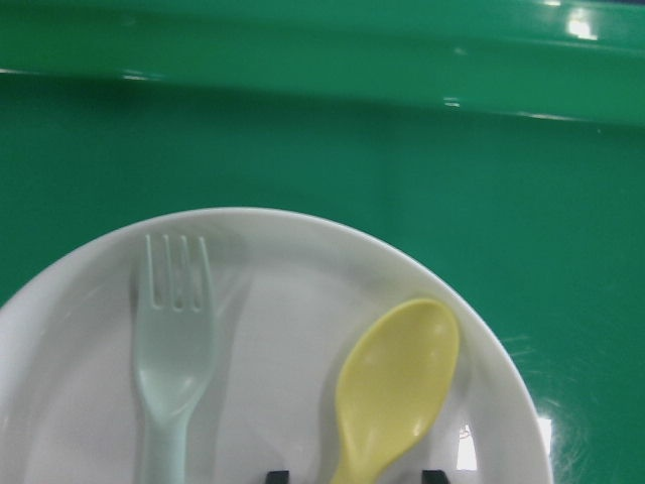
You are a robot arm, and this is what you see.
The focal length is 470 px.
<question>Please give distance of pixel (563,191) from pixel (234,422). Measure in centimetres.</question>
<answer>Around 13.3 cm</answer>
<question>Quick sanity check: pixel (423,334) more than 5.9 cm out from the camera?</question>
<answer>Yep</answer>
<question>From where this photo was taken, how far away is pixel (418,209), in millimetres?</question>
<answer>Around 156 mm</answer>
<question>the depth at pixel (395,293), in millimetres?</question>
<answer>Around 145 mm</answer>
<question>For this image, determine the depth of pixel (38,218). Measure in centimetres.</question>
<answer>Around 15.3 cm</answer>
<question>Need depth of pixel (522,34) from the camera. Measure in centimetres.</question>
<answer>Around 13.0 cm</answer>
